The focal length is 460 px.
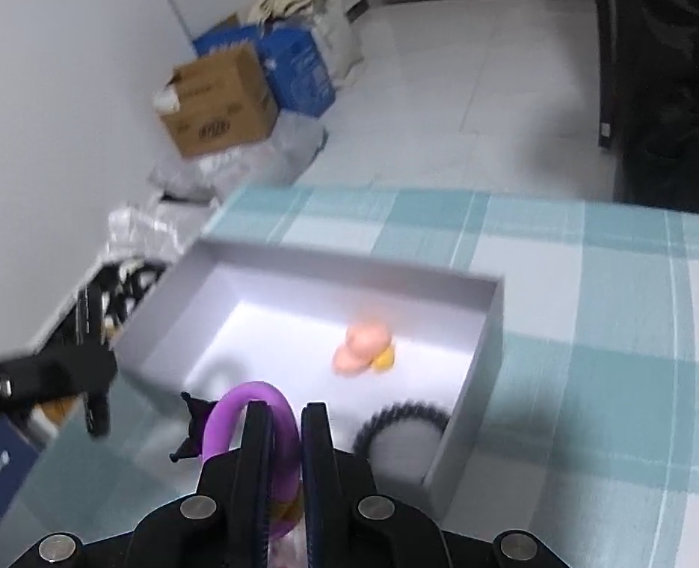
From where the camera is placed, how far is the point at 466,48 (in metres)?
1.54

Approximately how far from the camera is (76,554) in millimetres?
56

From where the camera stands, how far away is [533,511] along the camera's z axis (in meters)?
0.17

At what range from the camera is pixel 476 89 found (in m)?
1.29

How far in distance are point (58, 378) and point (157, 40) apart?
4.189 ft

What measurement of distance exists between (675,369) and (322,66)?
1389 mm

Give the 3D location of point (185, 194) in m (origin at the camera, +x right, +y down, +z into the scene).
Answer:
(-0.423, -0.235, 1.135)

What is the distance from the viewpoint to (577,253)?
0.863 feet

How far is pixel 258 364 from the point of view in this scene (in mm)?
268

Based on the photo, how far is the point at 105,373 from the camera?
0.14m

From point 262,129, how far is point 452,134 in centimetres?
49.2

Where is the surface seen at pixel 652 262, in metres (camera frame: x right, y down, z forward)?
(0.188, -0.014, 0.240)

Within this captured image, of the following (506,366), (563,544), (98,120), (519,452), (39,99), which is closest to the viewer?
(563,544)

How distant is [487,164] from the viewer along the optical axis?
103.1 centimetres

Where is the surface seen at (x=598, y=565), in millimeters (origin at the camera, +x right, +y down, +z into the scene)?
(108, 113, 145)

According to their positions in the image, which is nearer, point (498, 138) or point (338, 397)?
point (338, 397)

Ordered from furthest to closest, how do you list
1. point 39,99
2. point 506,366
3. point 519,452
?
1. point 39,99
2. point 506,366
3. point 519,452

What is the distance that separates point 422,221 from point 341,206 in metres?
0.07

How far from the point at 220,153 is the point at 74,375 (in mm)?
1099

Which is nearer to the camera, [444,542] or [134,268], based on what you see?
[444,542]

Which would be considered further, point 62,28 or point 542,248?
point 62,28

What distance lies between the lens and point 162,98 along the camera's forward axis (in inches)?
40.37

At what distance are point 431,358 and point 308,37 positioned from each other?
129.3 cm
